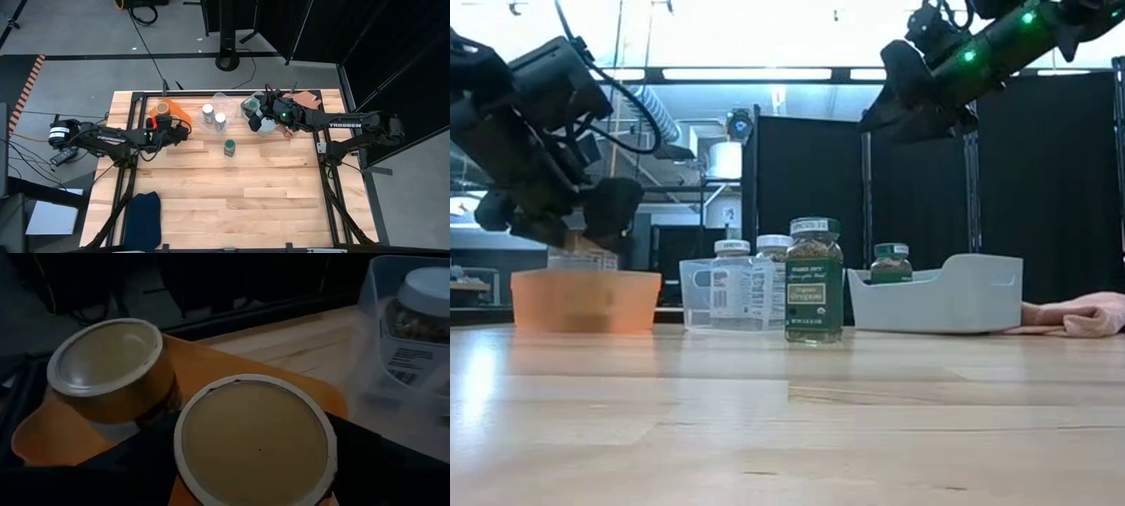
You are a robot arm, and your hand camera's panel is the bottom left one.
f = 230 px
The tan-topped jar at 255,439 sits 3 inches from the camera.
